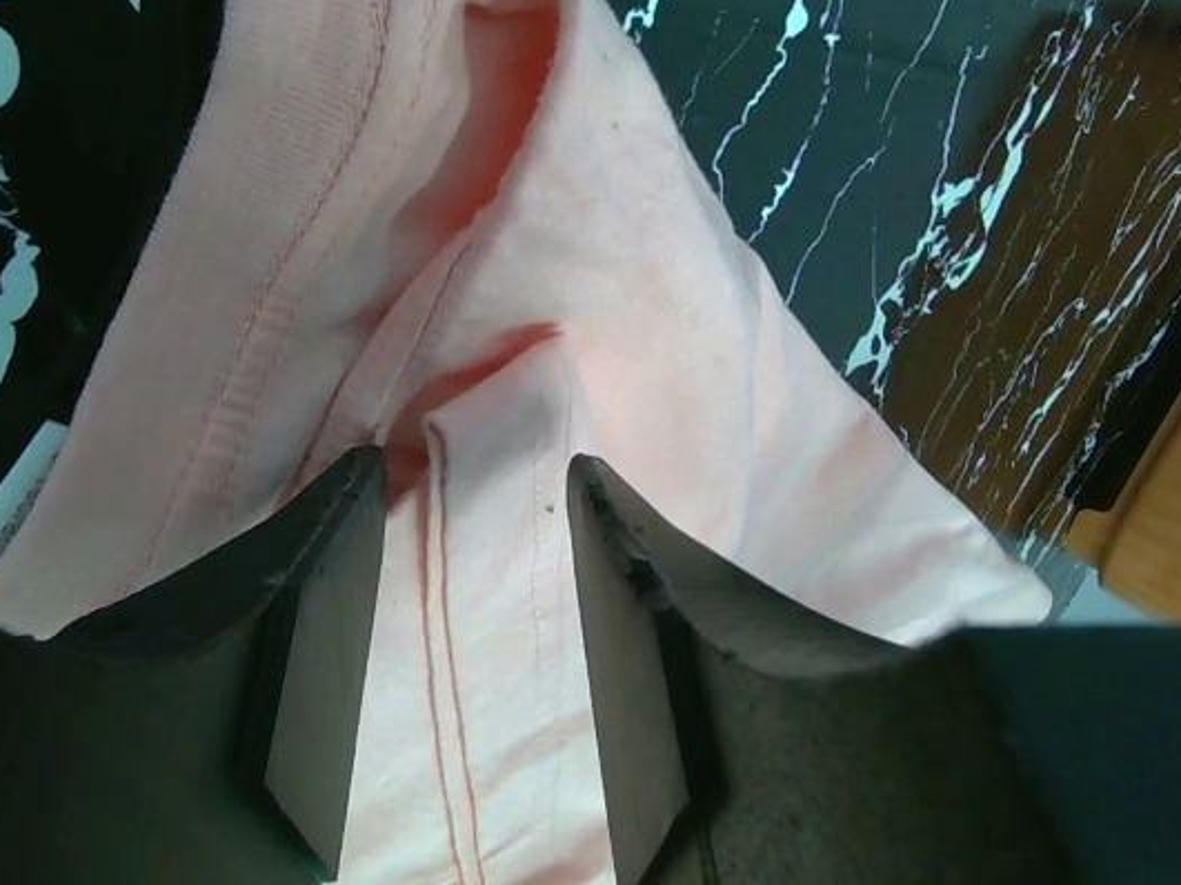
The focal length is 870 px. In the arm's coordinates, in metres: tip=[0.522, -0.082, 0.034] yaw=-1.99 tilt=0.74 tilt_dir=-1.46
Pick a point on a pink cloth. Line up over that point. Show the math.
Pink cloth: pixel (445, 241)
Spot straight below the gripper: (467, 466)
Gap right in the image ≈ 0.002 m
Gap up in the image ≈ 0.038 m
Image right, in the arm's axes = (cos(yaw), sin(yaw)) = (cos(-1.99), sin(-1.99)) = (-0.407, -0.913)
Image up, in the arm's axes = (-sin(yaw), cos(yaw)) = (0.913, -0.407)
Move = gap right × image right + gap up × image up = 0.002 × (-0.407, -0.913) + 0.038 × (0.913, -0.407) = (0.034, -0.017) m
New position = tip + move = (0.522, -0.082) + (0.034, -0.017) = (0.556, -0.099) m
Length of the move = √(0.034² + (-0.017)²) = 0.038 m
Lined up before the move (within 0.02 m)? 0.038 ≥ 0.02, so no
